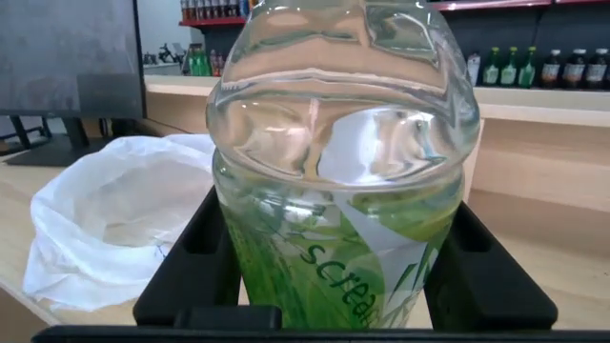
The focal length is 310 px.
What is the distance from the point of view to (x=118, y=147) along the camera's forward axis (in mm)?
493

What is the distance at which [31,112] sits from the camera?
788 mm

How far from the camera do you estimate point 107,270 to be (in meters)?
0.376

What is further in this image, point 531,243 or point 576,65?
point 576,65

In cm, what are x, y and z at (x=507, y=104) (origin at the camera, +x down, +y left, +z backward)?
(-9.4, -28.2, -42.7)

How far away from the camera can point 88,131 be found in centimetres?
93.1

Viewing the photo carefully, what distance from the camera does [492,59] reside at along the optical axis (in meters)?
1.692

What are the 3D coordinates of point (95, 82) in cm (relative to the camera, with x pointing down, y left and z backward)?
(-21.8, 49.9, -75.0)

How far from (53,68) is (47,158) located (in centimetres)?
22.7

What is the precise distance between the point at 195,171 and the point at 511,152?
546 mm

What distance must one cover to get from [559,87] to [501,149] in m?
1.472

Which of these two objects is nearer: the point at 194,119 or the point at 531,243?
the point at 531,243

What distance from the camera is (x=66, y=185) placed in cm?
43.6

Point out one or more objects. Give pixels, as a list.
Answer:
- bottle (344, 191)

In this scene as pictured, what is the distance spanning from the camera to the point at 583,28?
1567 millimetres

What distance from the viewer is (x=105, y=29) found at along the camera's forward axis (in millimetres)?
723

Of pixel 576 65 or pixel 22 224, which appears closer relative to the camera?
pixel 22 224

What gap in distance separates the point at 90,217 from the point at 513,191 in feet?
2.269
